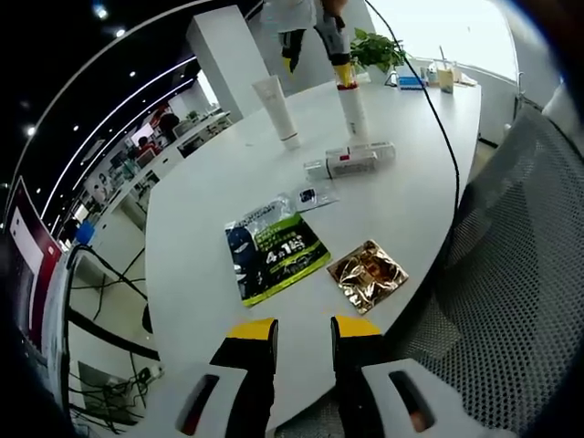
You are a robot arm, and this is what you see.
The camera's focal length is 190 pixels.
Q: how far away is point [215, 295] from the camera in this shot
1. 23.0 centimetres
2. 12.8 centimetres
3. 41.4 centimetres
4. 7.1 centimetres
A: 1. 23.0 centimetres
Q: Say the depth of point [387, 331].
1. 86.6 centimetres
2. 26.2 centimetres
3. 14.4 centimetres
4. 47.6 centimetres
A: 3. 14.4 centimetres
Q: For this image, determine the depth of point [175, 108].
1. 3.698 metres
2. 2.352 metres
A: 1. 3.698 metres
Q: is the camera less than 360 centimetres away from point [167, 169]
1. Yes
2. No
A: 1. Yes
